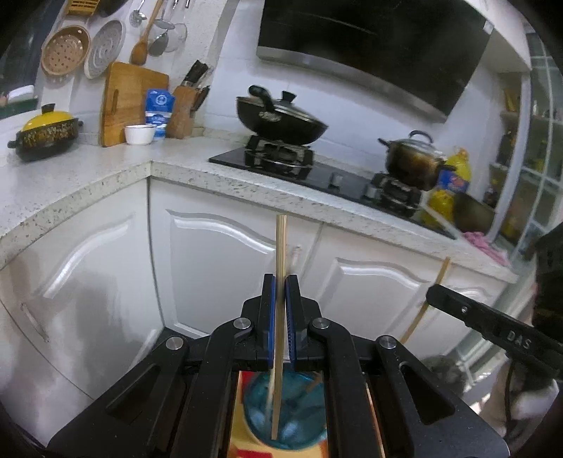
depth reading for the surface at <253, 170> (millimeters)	505
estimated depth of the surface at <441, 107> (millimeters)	634
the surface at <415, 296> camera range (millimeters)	545
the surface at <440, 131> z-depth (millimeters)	785
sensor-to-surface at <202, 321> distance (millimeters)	706
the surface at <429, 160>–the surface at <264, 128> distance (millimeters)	535
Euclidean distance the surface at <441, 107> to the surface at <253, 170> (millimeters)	879
